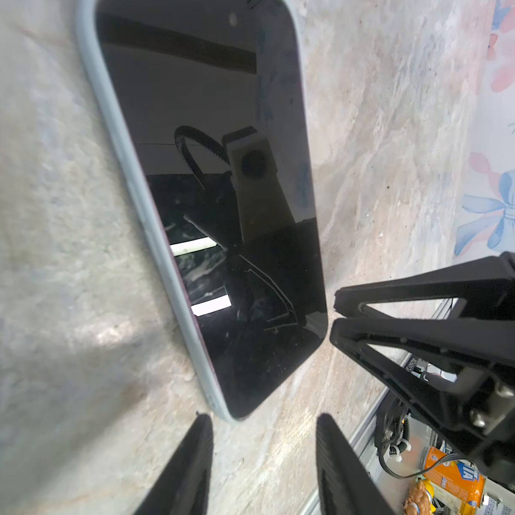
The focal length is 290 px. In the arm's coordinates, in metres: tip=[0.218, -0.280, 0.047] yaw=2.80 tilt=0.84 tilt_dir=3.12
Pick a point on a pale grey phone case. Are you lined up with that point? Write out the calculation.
Pale grey phone case: pixel (135, 191)
Where the gripper would land if it went straight down: (195, 382)
Gap right in the image ≈ -0.019 m
Gap up in the image ≈ 0.071 m
Image right, in the arm's axes = (cos(yaw), sin(yaw)) = (cos(2.80), sin(2.80)) = (-0.942, 0.335)
Image up, in the arm's axes = (-sin(yaw), cos(yaw)) = (-0.335, -0.942)
Move = gap right · image right + gap up · image up = -0.019 · (-0.942, 0.335) + 0.071 · (-0.335, -0.942) = (-0.006, -0.073) m
New position = tip + move = (0.218, -0.280) + (-0.006, -0.073) = (0.212, -0.353) m
Distance to move = √((-0.006)² + (-0.073)²) = 0.073 m
Lined up (within 0.02 m)? 0.073 ≥ 0.02, so no
